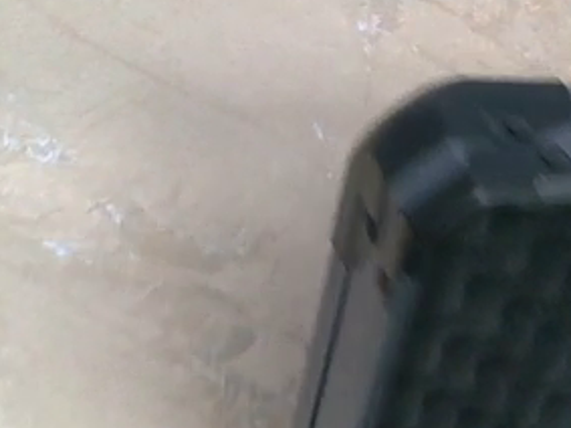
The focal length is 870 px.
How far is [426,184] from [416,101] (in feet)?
0.08

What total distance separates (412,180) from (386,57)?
22.1 cm

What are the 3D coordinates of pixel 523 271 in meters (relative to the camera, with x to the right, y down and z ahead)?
(0.063, 0.015, 0.224)

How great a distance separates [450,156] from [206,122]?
0.662 ft

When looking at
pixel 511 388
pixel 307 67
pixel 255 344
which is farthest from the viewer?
pixel 307 67

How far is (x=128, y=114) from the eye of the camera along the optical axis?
0.37 m

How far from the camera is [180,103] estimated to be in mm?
374

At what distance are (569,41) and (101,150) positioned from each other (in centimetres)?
22.9

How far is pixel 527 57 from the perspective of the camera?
0.42m

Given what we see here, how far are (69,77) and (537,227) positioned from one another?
215 millimetres

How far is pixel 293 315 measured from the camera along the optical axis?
373 mm

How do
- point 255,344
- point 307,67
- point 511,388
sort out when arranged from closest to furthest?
point 511,388 < point 255,344 < point 307,67

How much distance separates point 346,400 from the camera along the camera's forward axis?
23.0cm

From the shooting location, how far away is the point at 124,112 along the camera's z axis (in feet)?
1.21

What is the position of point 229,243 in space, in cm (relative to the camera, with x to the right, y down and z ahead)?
(-2.1, 1.3, 37.1)

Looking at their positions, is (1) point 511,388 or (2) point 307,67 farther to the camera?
(2) point 307,67

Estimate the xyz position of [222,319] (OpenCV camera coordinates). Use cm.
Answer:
(-2.4, 4.4, 36.5)

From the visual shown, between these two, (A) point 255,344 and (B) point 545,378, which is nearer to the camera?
(B) point 545,378

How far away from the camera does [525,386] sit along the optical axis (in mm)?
260

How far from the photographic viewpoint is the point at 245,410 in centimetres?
36.2

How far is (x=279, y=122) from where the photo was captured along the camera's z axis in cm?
38.4

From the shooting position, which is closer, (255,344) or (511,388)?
(511,388)

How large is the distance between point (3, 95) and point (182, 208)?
7.6 cm
